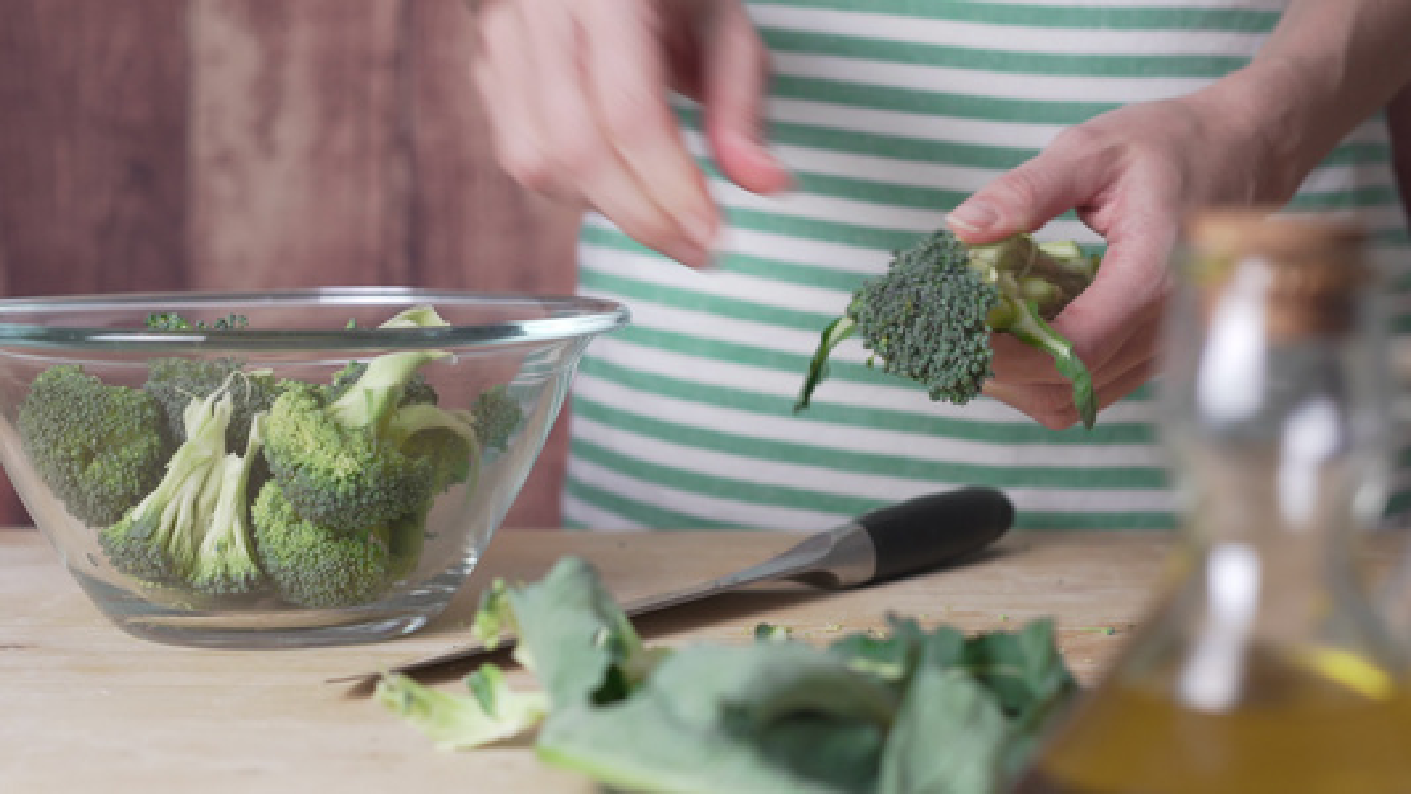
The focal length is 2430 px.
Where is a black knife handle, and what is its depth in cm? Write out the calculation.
Position in the image: (935, 530)
Edge pixels: (874, 549), (1012, 506)
Apparent span = sqrt((1012 - 874)^2 + (549 - 506)^2) = 145 px
Actual span ≈ 5.7 cm
Depth = focal length * actual span / apparent span = 2430 * 5.7 / 145 = 95.5 cm
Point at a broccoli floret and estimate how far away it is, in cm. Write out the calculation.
Position in the image: (964, 316)
Edge pixels: (821, 337), (1086, 287)
Apparent span = sqrt((1086 - 821)^2 + (337 - 287)^2) = 270 px
Actual span ≈ 9.7 cm
Depth = focal length * actual span / apparent span = 2430 * 9.7 / 270 = 87.3 cm
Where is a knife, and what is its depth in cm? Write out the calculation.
Position in the image: (827, 557)
Edge pixels: (329, 678), (1012, 509)
Apparent span = sqrt((1012 - 329)^2 + (678 - 509)^2) = 704 px
Actual span ≈ 27.3 cm
Depth = focal length * actual span / apparent span = 2430 * 27.3 / 704 = 94.2 cm
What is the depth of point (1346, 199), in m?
1.198
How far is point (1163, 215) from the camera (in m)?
0.954
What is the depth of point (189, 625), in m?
0.838
